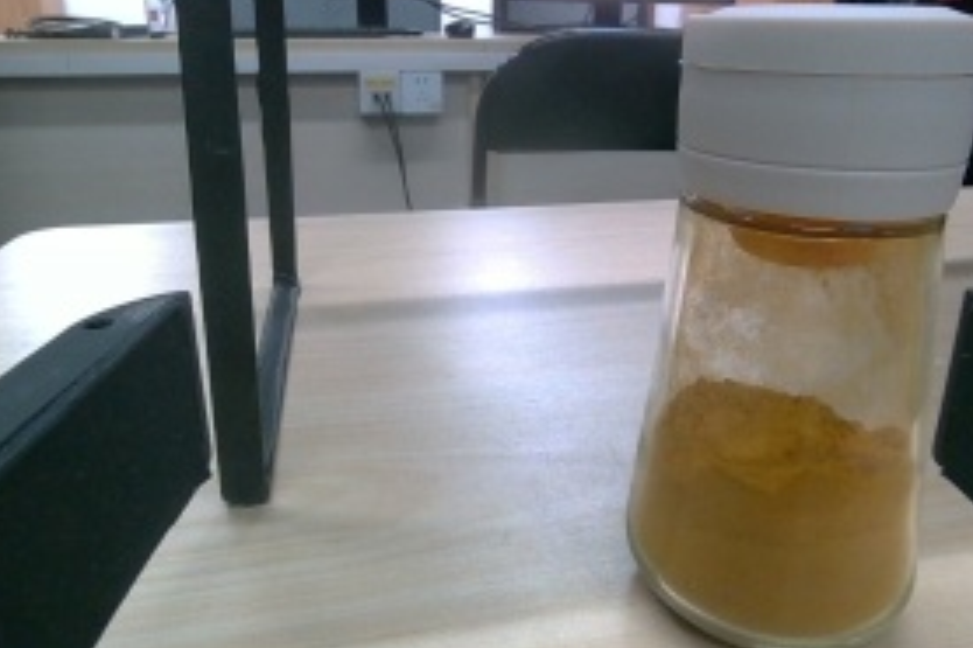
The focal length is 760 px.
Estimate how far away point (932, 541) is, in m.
0.217
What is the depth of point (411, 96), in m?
1.561
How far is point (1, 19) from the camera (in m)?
3.487
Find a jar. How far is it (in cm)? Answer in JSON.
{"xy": [831, 92], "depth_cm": 12.8}
